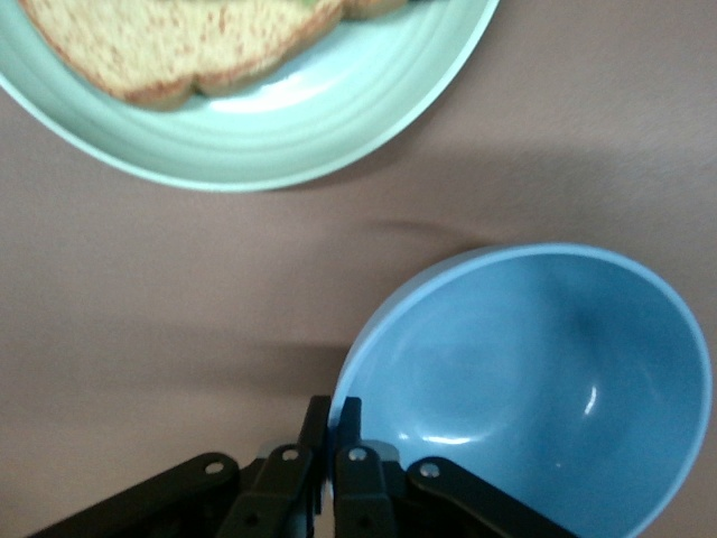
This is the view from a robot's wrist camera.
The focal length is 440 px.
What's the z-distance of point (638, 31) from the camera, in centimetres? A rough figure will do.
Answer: approximately 17 centimetres
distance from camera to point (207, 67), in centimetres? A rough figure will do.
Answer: approximately 15 centimetres
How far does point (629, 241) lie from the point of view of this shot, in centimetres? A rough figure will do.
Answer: approximately 19 centimetres
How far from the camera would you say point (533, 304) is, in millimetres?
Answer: approximately 176 millimetres
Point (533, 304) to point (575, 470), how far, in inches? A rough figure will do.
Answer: approximately 3 inches
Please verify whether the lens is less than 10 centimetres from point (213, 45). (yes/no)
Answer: no
